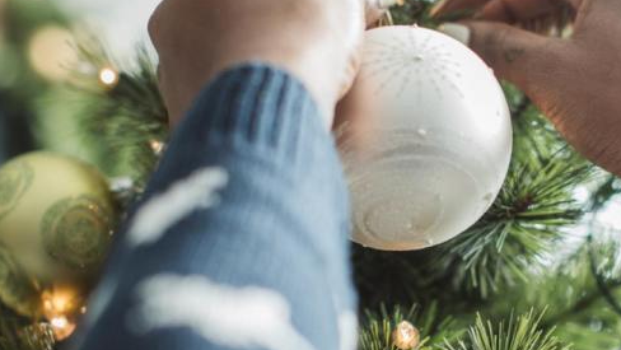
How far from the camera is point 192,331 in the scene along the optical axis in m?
0.24

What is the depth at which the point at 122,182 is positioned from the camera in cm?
81

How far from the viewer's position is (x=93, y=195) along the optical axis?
72 cm

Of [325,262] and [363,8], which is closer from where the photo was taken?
[325,262]

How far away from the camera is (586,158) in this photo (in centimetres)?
55

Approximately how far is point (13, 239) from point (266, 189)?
1.57ft

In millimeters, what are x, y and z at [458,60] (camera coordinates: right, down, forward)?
(78, -61, 464)

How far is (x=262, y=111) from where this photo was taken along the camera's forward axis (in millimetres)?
296

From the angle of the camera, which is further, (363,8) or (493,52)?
(493,52)

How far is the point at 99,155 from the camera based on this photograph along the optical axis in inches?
44.4

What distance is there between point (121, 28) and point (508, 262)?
41.0 inches

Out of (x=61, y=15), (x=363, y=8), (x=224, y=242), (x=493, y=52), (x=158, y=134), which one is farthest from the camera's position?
(x=61, y=15)

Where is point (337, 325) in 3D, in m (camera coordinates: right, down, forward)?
(0.01, 0.05, 0.27)

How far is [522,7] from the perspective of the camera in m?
0.60

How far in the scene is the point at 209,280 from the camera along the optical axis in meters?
0.25

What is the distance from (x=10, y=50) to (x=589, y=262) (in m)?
1.03

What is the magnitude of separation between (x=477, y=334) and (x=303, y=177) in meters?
0.29

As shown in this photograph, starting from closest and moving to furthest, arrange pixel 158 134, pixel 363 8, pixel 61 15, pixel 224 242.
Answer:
1. pixel 224 242
2. pixel 363 8
3. pixel 158 134
4. pixel 61 15

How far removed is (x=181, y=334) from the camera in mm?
238

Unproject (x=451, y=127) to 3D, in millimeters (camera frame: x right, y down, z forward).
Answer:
(70, -24, 438)

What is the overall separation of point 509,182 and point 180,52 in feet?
0.80

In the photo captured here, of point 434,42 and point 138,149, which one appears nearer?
point 434,42

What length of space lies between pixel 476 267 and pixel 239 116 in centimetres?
38
